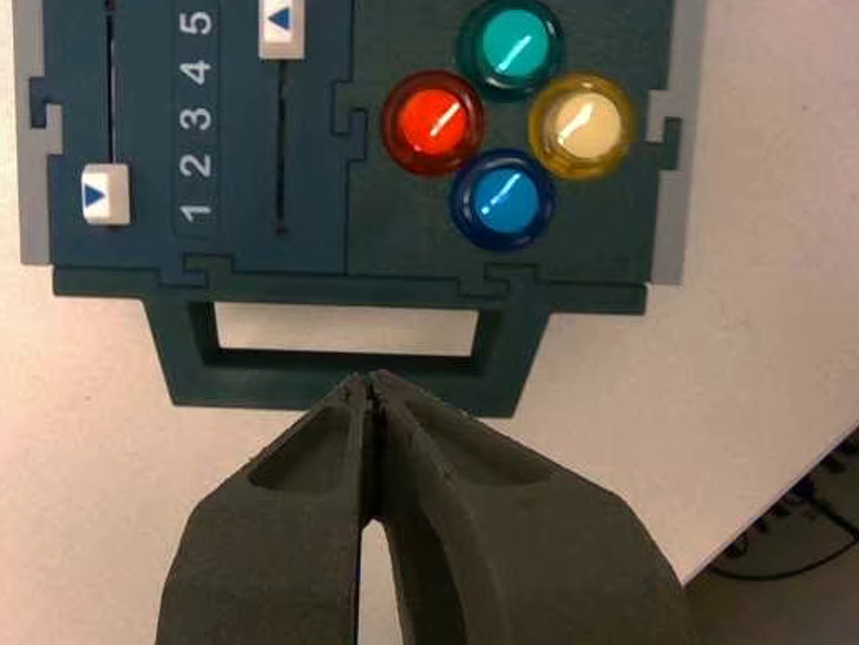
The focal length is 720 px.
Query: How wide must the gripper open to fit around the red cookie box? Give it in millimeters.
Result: Not in the image.
Query: Find the red-orange button. Give the pixel, then the depth in millimeters.
Result: 431,125, 225 millimeters
